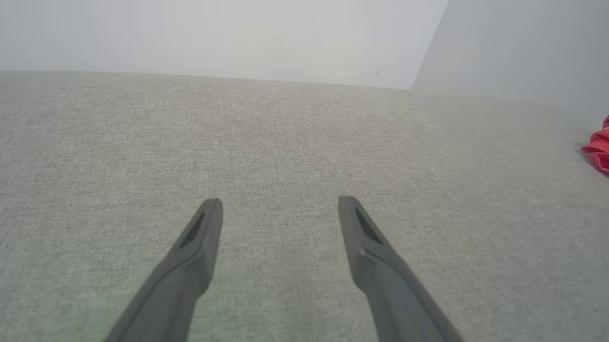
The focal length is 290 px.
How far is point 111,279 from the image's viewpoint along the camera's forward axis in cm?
13.1

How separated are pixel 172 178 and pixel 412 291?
0.160 meters

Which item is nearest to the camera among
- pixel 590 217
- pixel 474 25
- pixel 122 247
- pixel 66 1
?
pixel 122 247

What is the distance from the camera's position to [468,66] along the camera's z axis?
61.5cm

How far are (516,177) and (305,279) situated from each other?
0.719 ft

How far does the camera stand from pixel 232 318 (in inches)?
5.15

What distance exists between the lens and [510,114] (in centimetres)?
38.5

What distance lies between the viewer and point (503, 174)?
10.26 inches

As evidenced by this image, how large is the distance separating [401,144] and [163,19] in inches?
16.93

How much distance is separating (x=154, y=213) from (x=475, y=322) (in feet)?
0.595

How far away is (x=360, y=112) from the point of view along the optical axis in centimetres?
30.4

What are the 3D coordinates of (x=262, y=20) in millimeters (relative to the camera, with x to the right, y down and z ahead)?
(-75, -270, 499)

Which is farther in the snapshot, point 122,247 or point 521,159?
point 521,159

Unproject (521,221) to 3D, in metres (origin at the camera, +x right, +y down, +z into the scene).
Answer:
(0.157, 0.037, 0.219)

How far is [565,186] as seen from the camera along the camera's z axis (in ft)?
0.882

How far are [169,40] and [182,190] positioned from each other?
0.404 metres

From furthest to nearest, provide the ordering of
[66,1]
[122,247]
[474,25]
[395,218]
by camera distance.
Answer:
[474,25], [66,1], [395,218], [122,247]

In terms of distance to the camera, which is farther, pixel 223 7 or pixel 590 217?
pixel 223 7

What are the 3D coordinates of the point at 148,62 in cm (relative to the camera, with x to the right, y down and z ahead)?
(-27.1, -19.0, 47.6)

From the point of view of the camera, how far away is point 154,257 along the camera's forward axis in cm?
14.3

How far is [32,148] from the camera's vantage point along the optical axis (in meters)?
0.181

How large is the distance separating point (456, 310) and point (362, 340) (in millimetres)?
56

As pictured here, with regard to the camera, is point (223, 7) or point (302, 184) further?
point (223, 7)
